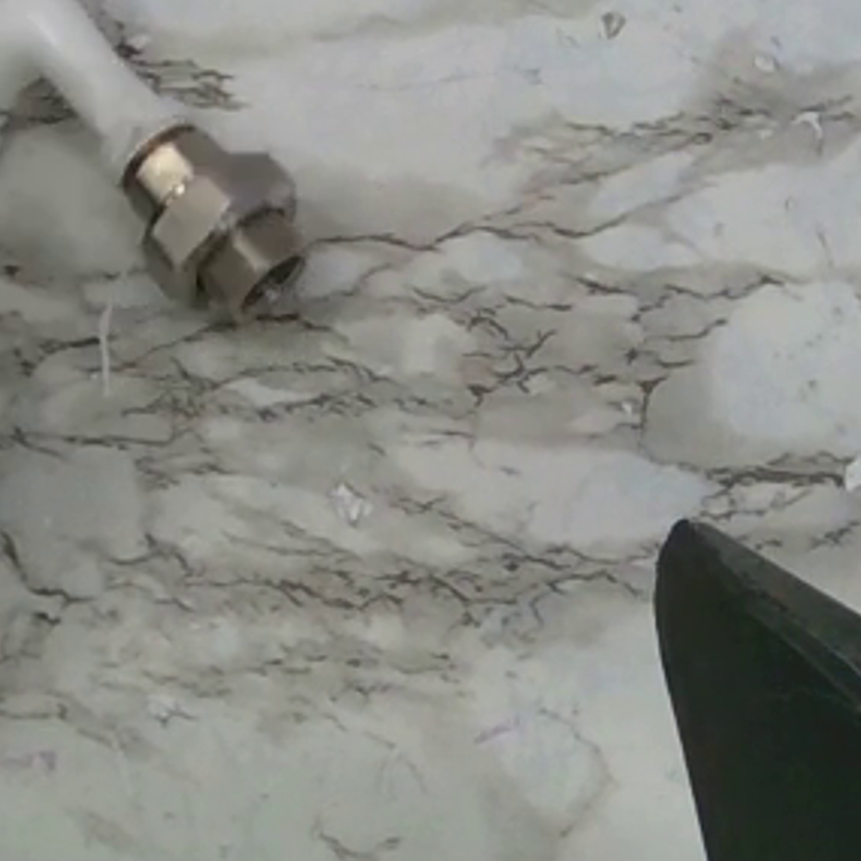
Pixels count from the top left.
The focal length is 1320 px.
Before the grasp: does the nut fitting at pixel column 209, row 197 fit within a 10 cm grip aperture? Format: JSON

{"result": true}

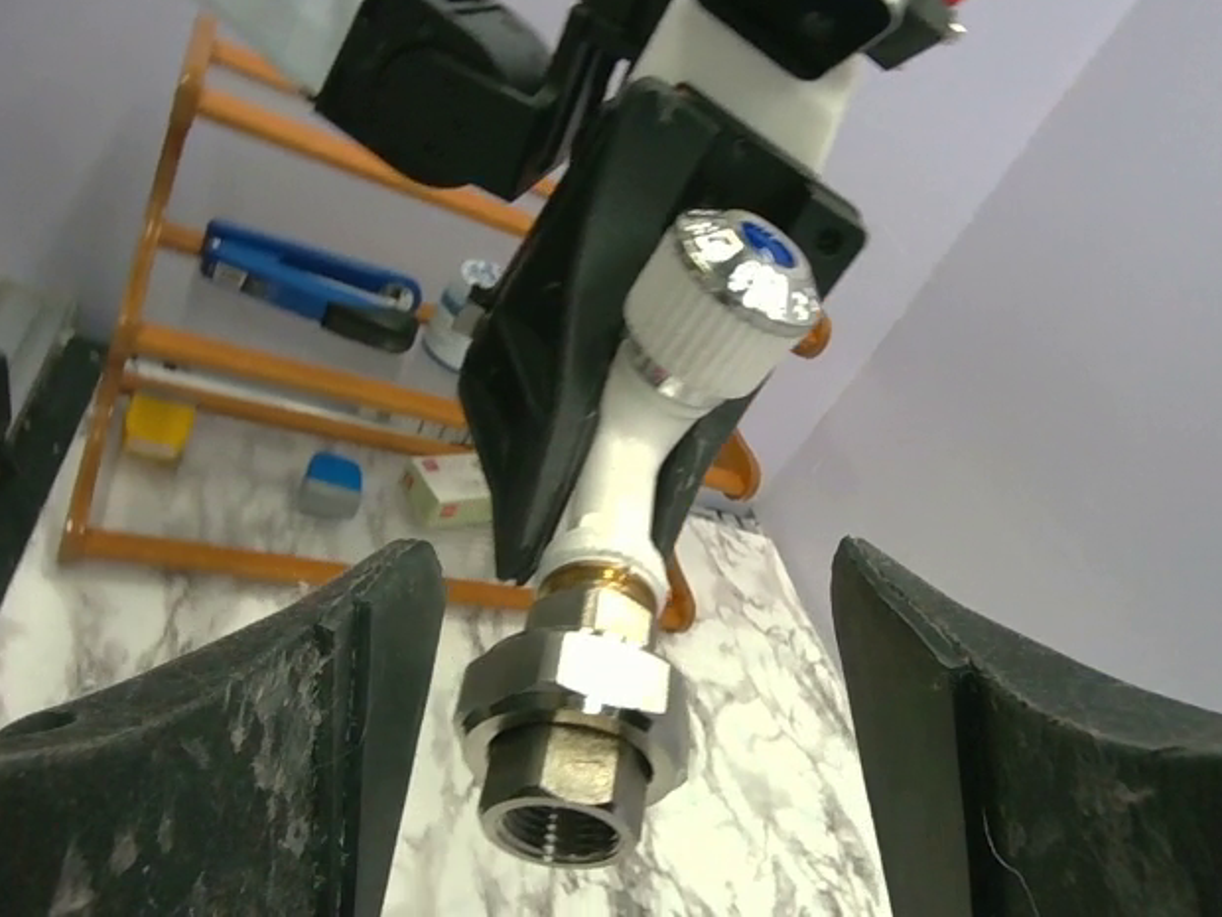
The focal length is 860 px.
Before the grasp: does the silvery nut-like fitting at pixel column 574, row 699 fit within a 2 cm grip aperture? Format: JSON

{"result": false}

